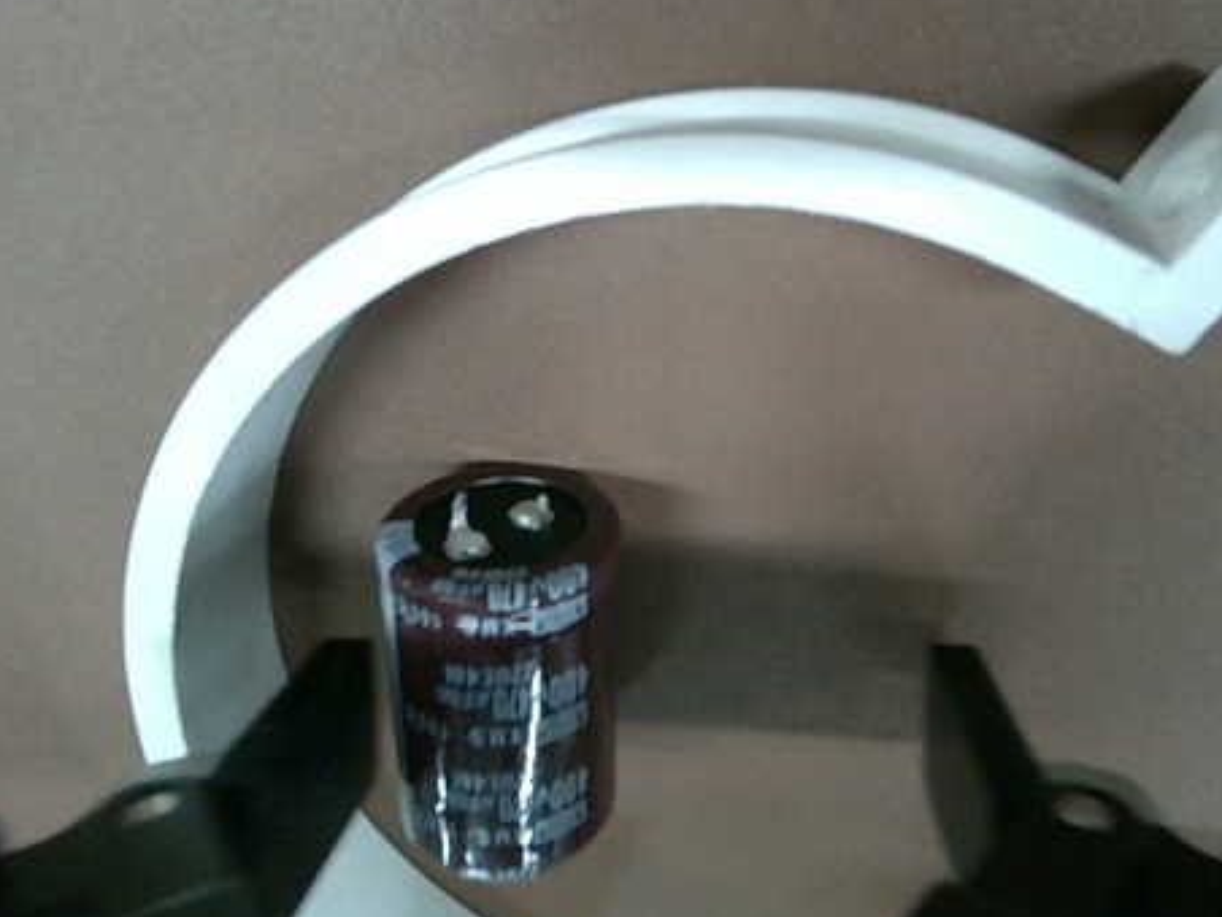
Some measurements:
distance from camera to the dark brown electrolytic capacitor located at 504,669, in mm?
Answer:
Approx. 123 mm.
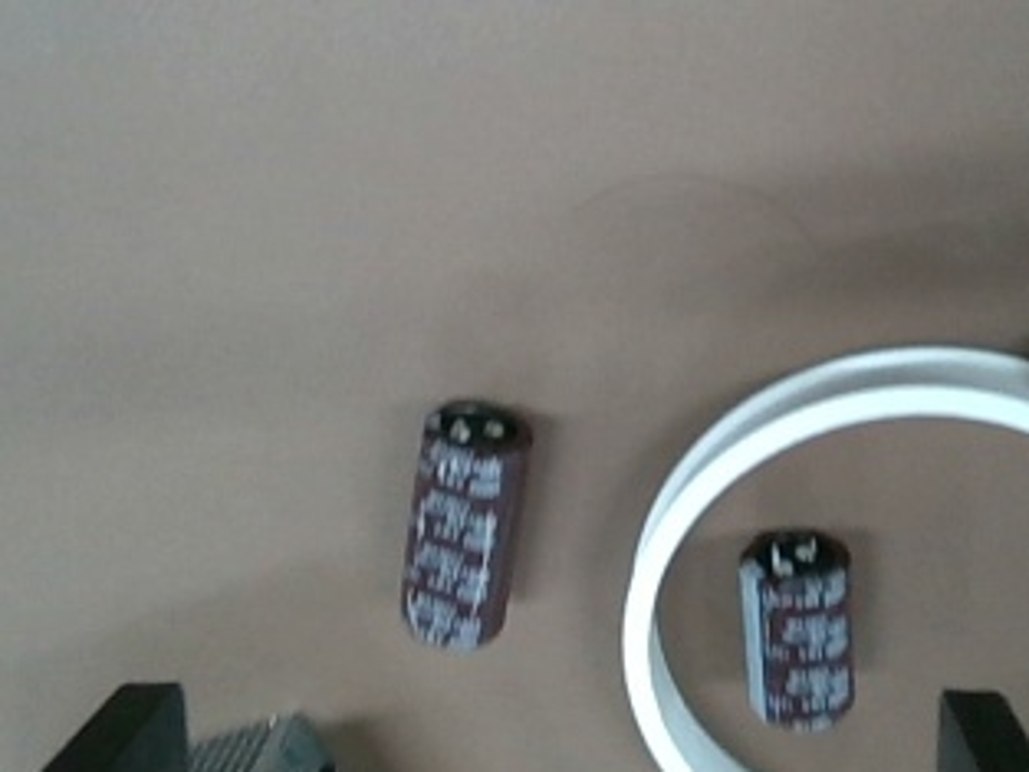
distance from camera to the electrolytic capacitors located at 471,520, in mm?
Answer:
Approx. 332 mm.
